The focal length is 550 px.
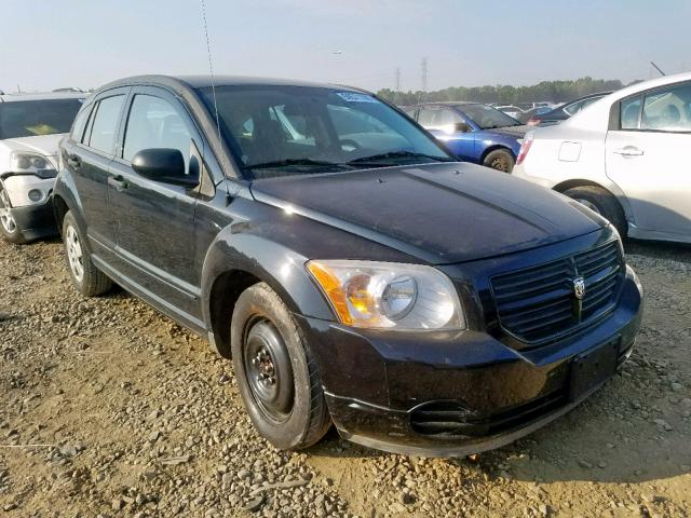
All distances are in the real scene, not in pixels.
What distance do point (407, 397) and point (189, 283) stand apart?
1.45 m

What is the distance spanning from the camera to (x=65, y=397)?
3.02 meters

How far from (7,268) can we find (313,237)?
14.7 feet

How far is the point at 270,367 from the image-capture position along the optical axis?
7.88 feet

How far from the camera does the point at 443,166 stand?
122 inches

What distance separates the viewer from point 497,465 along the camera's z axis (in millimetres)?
2299

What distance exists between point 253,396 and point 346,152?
4.54 feet

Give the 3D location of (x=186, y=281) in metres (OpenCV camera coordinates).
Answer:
(-0.84, 0.12, 2.91)

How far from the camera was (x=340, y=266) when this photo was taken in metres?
2.04

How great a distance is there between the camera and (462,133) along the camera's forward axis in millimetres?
9734

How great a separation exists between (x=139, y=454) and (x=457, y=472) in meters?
1.40

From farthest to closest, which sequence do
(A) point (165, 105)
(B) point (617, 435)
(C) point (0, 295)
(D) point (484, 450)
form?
(C) point (0, 295), (A) point (165, 105), (B) point (617, 435), (D) point (484, 450)

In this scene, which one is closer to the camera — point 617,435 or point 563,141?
point 617,435

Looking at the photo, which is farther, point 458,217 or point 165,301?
point 165,301

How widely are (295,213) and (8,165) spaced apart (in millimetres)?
4950

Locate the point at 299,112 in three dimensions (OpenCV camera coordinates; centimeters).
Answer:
(-26, -84, 317)

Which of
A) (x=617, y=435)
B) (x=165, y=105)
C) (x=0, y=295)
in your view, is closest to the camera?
(x=617, y=435)

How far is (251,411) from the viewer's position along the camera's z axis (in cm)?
257

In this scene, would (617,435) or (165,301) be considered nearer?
(617,435)

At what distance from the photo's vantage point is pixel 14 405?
2965mm

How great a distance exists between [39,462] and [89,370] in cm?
87

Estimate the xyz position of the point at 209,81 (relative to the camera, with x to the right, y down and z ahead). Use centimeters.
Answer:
(-79, -104, 322)

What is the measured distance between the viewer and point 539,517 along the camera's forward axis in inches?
79.5
